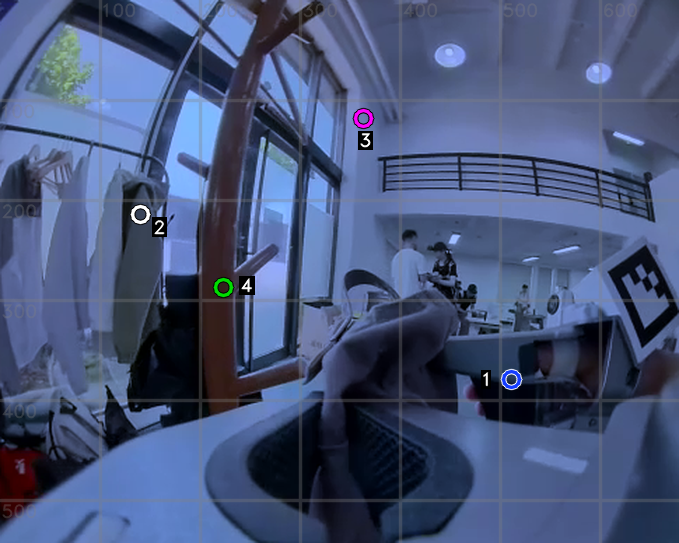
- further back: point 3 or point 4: Point 3
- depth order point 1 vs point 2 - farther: Point 2
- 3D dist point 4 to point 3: 4.08 m
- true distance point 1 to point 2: 0.95 m
